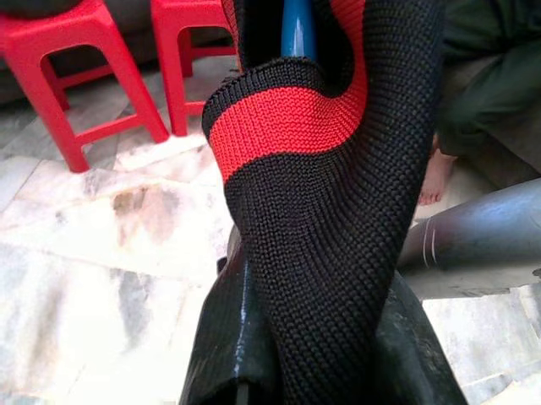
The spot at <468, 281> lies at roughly 33 cm from the camera.
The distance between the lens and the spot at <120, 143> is 118 cm.
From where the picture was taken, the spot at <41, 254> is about 95 cm away.
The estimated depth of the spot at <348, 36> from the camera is 7 cm.
